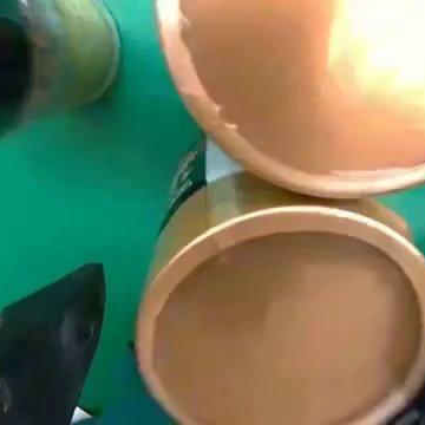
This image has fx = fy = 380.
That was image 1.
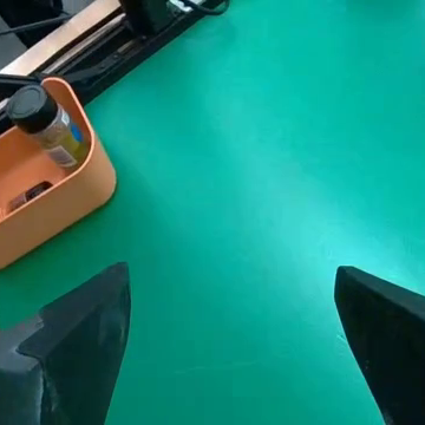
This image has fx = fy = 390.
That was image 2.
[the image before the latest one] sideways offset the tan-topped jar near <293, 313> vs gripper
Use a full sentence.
Centering the tool tip on the tan-topped jar near <293, 313> calls for a sideways translation of 0.3 inches right.
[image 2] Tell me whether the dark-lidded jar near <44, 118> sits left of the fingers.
Yes.
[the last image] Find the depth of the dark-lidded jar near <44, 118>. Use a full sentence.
The estimated depth of the dark-lidded jar near <44, 118> from the camera is 13.9 inches.
